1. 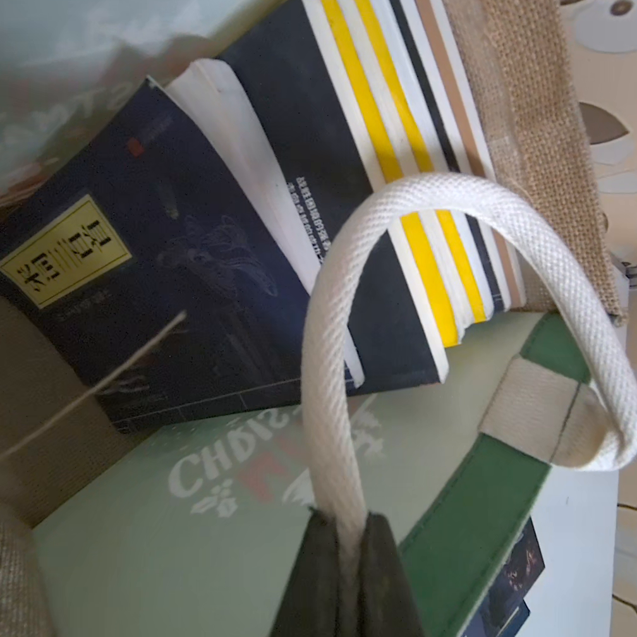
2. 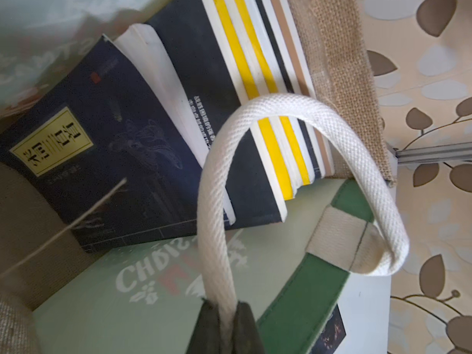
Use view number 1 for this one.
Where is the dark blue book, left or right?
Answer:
Left.
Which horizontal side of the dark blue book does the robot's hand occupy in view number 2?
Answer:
Right.
